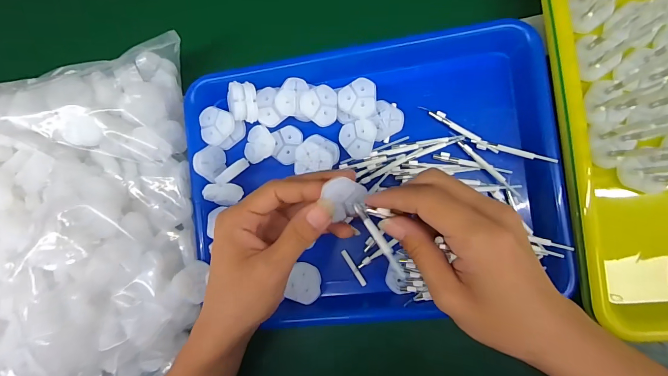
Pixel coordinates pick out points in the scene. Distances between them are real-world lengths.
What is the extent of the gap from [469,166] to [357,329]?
0.190 meters

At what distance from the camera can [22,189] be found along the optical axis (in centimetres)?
29.4

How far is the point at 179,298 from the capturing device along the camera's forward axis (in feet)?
0.976

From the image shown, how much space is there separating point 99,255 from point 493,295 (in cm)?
29.6

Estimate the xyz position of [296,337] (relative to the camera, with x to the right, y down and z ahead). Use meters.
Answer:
(-0.038, 0.154, 0.346)

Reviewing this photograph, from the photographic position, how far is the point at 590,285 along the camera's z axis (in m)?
0.263

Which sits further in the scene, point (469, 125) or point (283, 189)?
point (469, 125)

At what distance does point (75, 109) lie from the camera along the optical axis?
0.932 ft

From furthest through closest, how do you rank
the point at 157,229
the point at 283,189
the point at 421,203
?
the point at 157,229 > the point at 283,189 > the point at 421,203

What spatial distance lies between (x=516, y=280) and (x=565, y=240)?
138mm

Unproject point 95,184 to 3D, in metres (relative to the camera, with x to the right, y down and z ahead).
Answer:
(-0.215, -0.003, 0.302)

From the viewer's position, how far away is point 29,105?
0.300m

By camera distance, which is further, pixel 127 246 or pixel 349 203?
pixel 127 246

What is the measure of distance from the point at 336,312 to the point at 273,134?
0.188 m

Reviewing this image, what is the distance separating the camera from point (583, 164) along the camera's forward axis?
0.266 meters

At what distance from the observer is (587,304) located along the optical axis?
267 millimetres

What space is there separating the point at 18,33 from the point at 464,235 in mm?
1843

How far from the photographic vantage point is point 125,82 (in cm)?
29.8

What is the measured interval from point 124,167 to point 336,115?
0.209m

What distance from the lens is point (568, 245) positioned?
0.899 ft

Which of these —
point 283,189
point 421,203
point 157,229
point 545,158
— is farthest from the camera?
point 157,229

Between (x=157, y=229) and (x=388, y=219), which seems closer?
(x=388, y=219)

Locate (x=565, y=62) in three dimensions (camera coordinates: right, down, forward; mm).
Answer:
(186, -101, 269)
